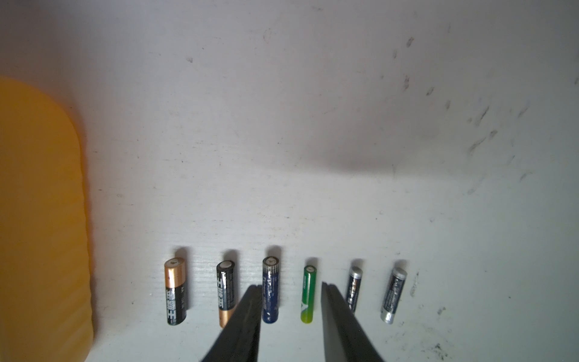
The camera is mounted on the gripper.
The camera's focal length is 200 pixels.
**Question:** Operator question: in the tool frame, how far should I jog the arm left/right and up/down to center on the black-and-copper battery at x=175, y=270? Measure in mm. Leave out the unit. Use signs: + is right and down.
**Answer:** [-87, 39]

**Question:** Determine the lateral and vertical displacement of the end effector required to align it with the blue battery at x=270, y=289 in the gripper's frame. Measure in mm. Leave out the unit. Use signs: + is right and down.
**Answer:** [-15, 51]

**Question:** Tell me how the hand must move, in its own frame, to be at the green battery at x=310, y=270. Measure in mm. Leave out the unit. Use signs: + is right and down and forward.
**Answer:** [16, 41, 49]

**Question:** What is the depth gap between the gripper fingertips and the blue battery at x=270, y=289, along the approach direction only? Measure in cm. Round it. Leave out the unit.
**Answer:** 4

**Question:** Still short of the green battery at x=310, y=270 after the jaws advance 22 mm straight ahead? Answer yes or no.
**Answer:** Yes

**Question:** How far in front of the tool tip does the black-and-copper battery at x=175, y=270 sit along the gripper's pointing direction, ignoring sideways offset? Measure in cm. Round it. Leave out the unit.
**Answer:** 5

